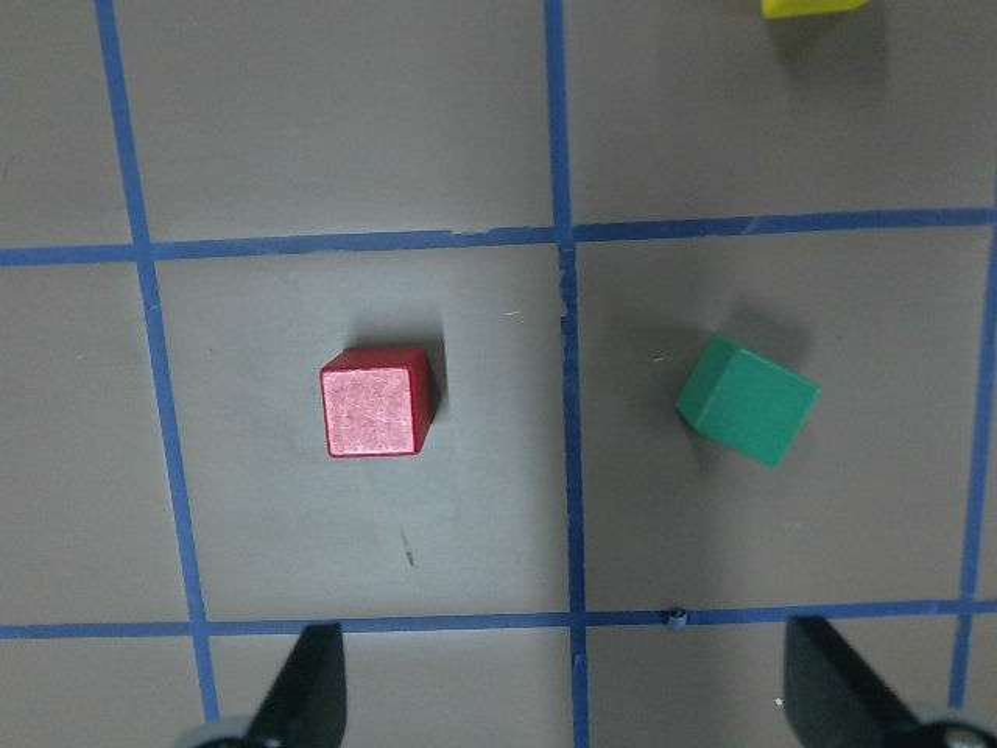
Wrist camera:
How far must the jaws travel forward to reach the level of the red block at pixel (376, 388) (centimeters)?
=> about 21.5 cm
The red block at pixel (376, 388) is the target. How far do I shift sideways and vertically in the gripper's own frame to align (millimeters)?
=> 79 mm to the left / 27 mm up
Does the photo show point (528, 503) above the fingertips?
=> yes
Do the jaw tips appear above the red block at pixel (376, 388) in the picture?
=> no
